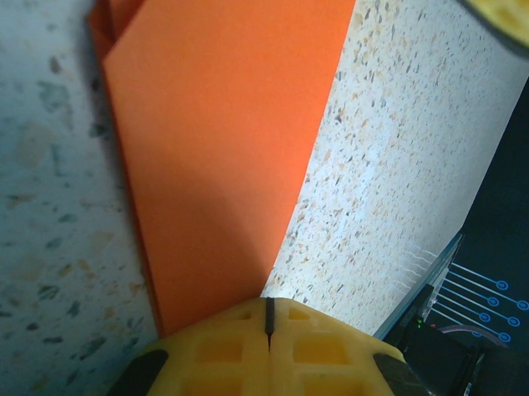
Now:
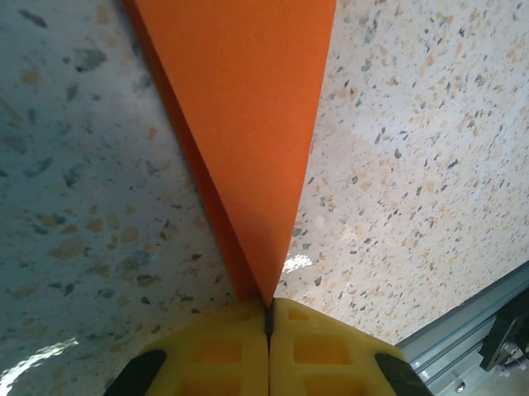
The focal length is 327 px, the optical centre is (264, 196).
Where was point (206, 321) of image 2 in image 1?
on the gripper
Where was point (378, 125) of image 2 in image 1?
[293, 290]
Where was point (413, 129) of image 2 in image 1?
[316, 281]
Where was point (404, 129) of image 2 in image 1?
[310, 283]
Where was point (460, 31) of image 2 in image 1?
[347, 213]
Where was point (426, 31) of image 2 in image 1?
[327, 222]
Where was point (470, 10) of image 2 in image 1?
[353, 200]
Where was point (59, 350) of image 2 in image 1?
out of view
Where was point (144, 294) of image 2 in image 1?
moved
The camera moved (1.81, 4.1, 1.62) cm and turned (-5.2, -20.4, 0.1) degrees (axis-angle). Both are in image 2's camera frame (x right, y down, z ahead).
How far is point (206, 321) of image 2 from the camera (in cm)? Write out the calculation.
In image 1: it moves with the camera, so can't triangulate
Depth by eye ≈ 7.5 cm
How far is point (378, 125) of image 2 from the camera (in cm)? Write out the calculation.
In image 1: (293, 290)
Lens distortion: small
With the camera's turn undone = (293, 290) rotated by (5.2, 20.4, -0.1) degrees = (418, 266)
Shift in y = 266 - 125 = 141 px
Pixels from centre = 266 - 196 = 70 px
Depth = (focal length × move down - pixels from centre × move ahead) / shift = (327 × 4.1 - 70 × 1.62) / 141 = (1340.7 - 113.4) / 141 = 1227.3 / 141 = 8.7 cm
